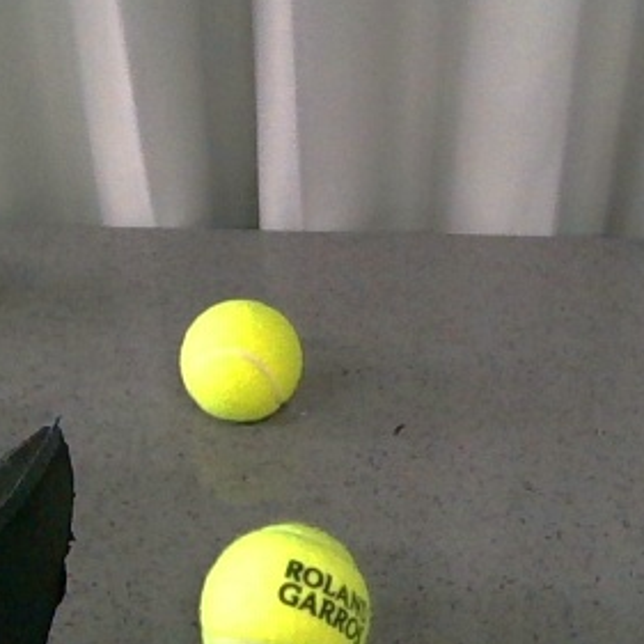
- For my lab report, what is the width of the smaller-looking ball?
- Around 6.8cm
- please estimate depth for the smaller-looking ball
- Around 49.0cm
